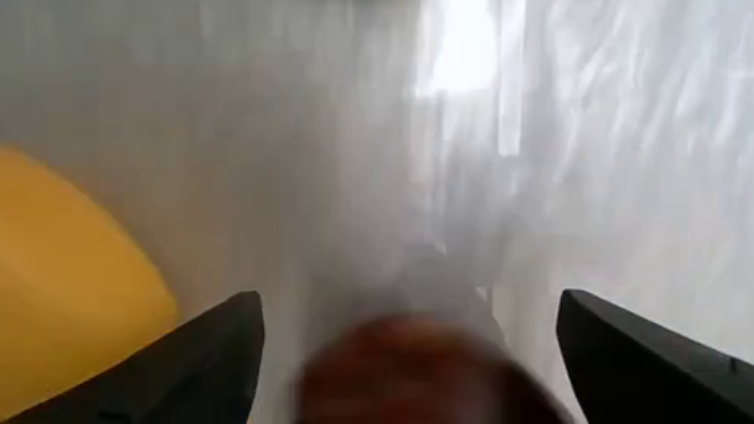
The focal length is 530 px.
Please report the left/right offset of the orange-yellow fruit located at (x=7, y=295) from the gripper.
left 75 millimetres

